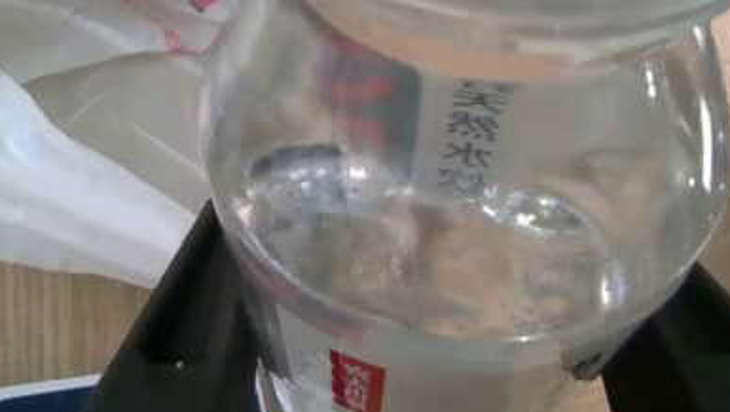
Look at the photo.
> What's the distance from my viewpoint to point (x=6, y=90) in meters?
0.171
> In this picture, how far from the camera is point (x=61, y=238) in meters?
0.196
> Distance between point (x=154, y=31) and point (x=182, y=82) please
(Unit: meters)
0.031
